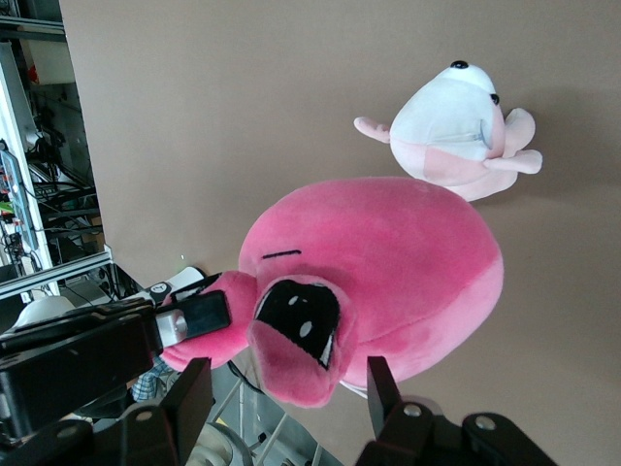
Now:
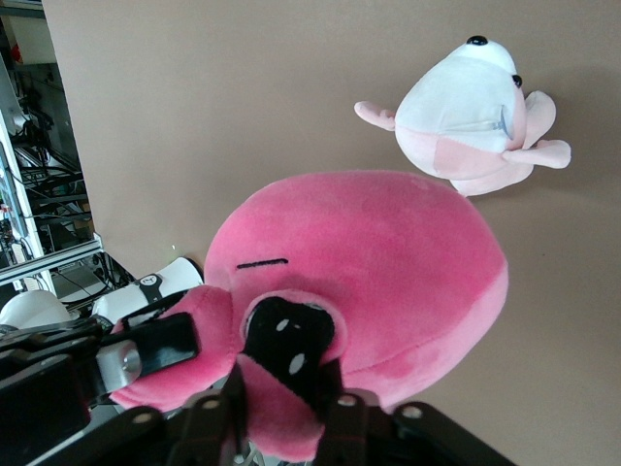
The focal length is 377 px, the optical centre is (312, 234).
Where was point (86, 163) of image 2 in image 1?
[100, 177]
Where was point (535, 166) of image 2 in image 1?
[518, 174]
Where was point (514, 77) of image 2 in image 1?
[492, 95]
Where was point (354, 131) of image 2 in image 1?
[355, 145]
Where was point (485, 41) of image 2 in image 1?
[466, 65]
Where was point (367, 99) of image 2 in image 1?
[366, 115]
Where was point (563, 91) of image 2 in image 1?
[541, 108]
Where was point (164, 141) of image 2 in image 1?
[176, 155]
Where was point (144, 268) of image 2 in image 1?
[152, 278]
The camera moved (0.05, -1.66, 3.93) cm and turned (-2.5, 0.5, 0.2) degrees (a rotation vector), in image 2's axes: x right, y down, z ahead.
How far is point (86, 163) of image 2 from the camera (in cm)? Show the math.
In image 1: (100, 177)
Lens distortion: small
Corrected for the turn = (100, 177) rotated by (2.5, -0.5, -0.2) degrees = (94, 160)
Shift in x = 94 - 86 = 8 px, too small to triangulate
Depth by eye ≈ 126.4 cm
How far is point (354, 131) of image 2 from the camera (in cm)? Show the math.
In image 1: (355, 145)
Lens distortion: small
Corrected for the turn = (355, 145) rotated by (2.5, -0.5, -0.2) degrees = (352, 127)
Shift in y = 127 - 131 = -4 px, too small to triangulate
Depth by eye ≈ 53.5 cm
